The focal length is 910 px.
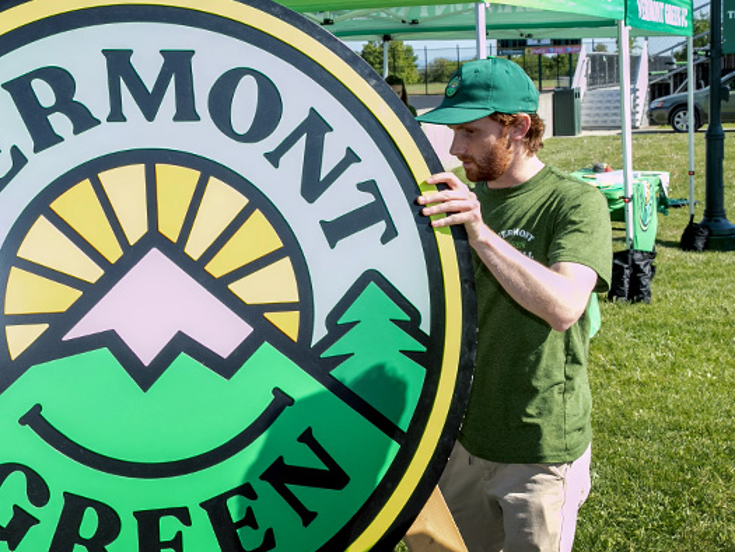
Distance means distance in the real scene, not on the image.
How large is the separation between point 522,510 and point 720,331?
4.96 metres

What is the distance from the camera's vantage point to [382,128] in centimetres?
162

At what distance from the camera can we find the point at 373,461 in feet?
5.32

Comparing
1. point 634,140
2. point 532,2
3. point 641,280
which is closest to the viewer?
point 532,2

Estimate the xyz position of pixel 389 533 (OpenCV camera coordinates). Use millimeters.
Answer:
(36, 444, 1627)

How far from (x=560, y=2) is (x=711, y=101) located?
14.2ft

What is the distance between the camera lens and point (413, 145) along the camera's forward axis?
5.35 ft

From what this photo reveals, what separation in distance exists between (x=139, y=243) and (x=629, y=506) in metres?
3.06

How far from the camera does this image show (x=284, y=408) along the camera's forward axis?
157cm

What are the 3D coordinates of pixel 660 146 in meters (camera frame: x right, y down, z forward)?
(5.74, -2.57, 18.45)

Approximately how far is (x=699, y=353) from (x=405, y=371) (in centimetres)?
499

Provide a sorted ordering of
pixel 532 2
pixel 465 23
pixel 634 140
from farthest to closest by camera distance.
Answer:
1. pixel 634 140
2. pixel 465 23
3. pixel 532 2

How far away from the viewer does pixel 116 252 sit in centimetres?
151

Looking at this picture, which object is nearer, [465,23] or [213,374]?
[213,374]

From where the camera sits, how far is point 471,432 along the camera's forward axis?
2280mm

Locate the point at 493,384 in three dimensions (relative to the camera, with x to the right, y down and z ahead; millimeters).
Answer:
(296, 255, 2221)

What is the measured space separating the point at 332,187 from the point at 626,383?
4.37 meters

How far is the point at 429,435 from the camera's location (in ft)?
5.38

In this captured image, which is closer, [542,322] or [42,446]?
[42,446]

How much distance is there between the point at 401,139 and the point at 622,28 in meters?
7.27

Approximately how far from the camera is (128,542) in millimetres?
1481

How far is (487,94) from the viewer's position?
2112 millimetres
